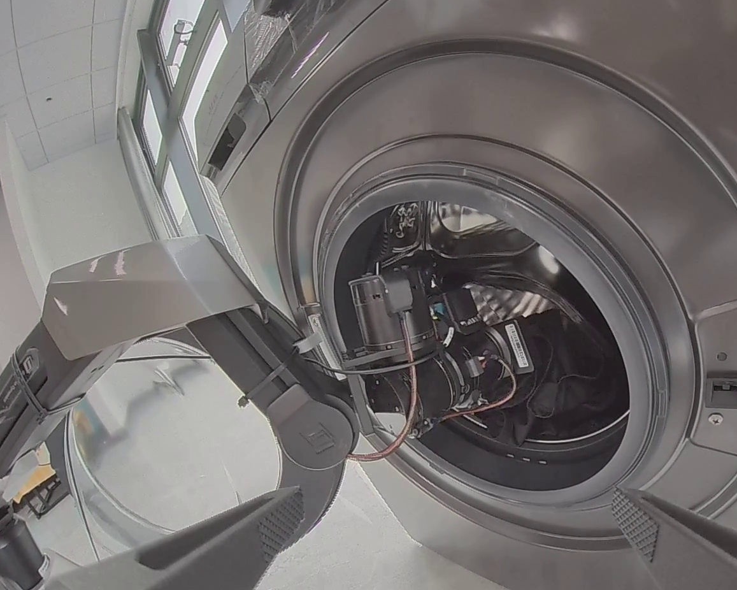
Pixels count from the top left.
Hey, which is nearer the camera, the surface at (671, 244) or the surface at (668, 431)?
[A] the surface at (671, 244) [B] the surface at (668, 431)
A

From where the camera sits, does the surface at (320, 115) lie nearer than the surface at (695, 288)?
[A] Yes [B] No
B

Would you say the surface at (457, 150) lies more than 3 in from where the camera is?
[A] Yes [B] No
A

